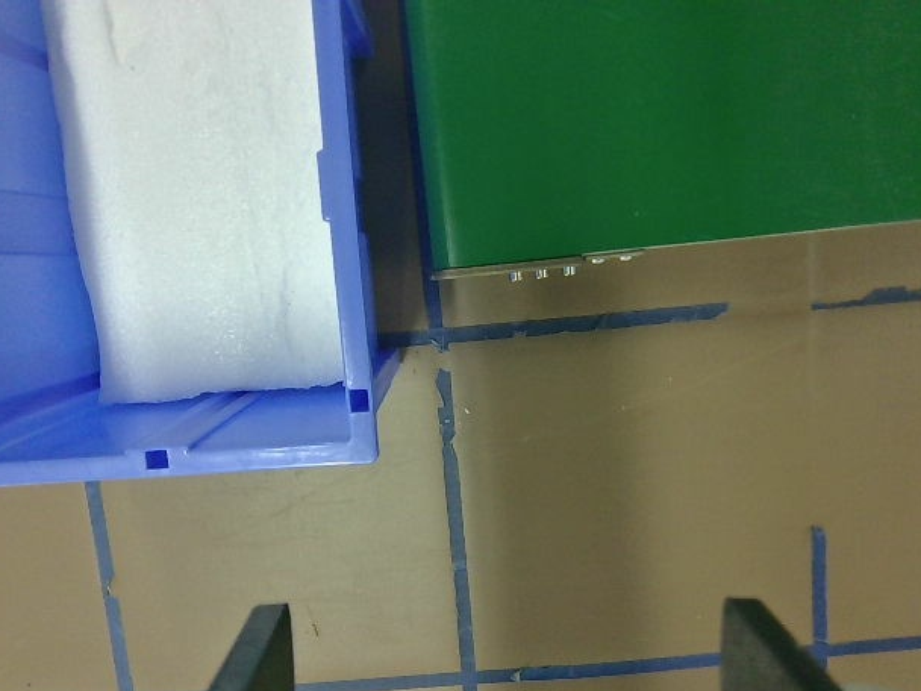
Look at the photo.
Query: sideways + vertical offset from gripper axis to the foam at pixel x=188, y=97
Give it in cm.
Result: Left: 16.1 cm, then up: 18.2 cm
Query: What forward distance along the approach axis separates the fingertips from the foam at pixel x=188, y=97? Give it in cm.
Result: 25.9 cm
